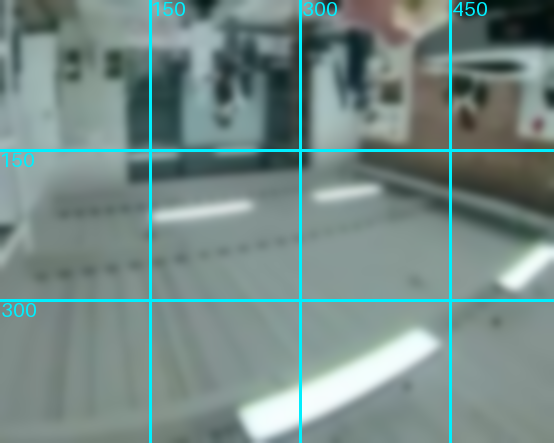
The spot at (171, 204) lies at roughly 467 cm from the camera.
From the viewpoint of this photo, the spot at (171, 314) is 238 cm away.
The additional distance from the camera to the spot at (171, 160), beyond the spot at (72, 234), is 117 cm.
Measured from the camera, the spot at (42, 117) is 315 cm away.
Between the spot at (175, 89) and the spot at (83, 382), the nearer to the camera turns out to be the spot at (83, 382).
